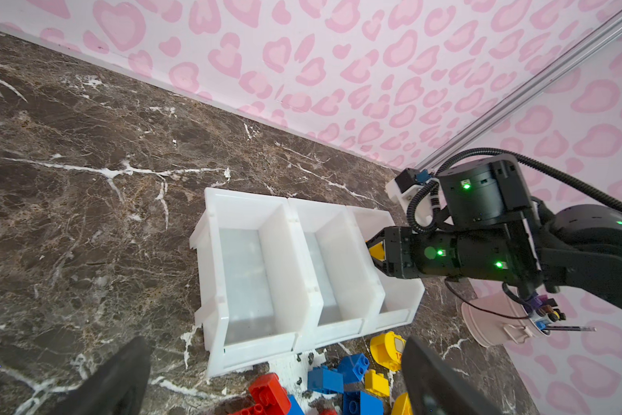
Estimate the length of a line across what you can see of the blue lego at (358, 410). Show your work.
Real size ≈ 5.0 cm
Edges: (342, 409), (383, 412)
Apparent size = √((383 - 342)² + (412 - 409)²) = 41 px
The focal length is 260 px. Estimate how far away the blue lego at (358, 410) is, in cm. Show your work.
Distance = focal length · real size / apparent size = 260 · 5.0 / 41 = 31.7 cm
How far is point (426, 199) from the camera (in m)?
0.361
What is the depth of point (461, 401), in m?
0.066
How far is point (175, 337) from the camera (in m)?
0.289
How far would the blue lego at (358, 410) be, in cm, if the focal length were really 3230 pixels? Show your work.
Distance = focal length · real size / apparent size = 3230 · 5.0 / 41 = 393.9 cm
